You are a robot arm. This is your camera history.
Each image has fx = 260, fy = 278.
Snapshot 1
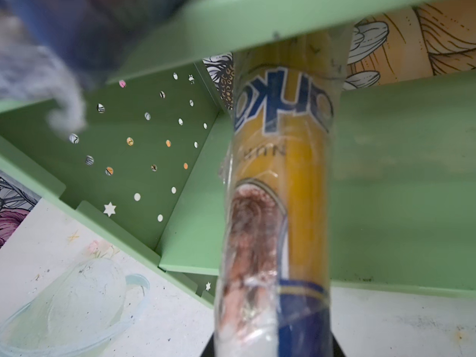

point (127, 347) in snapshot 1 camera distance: 33 cm
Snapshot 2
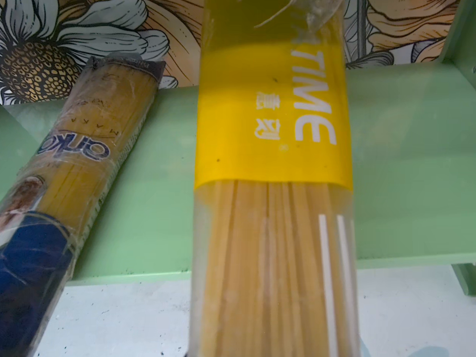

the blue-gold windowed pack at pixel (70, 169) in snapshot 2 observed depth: 19 cm
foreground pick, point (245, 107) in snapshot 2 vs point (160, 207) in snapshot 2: Point (245, 107) in snapshot 2
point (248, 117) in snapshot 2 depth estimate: 10 cm
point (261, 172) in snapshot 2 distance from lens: 9 cm
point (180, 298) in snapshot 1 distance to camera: 34 cm
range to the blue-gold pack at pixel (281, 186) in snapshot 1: 7 cm
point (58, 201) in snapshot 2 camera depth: 17 cm
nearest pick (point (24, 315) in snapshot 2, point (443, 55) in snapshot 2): Point (24, 315) in snapshot 2
